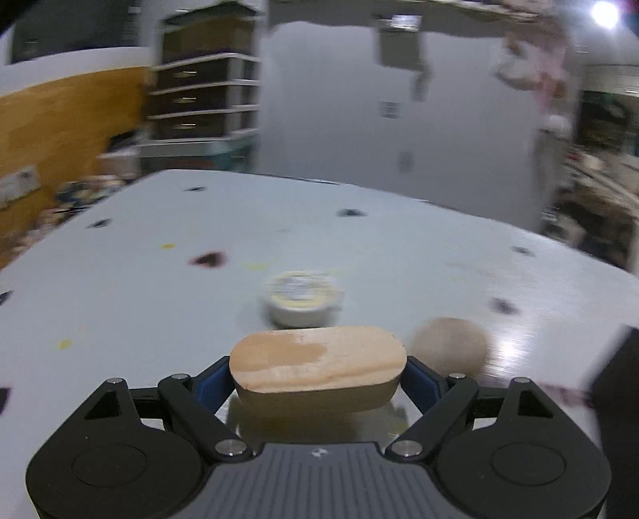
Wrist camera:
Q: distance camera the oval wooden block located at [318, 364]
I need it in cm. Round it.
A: 12 cm
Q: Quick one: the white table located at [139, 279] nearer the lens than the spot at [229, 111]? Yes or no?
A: yes
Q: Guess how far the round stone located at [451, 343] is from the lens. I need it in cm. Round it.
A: 17 cm
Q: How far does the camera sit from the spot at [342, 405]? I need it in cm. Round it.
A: 12 cm
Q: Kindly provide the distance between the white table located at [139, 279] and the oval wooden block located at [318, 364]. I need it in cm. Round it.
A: 21 cm
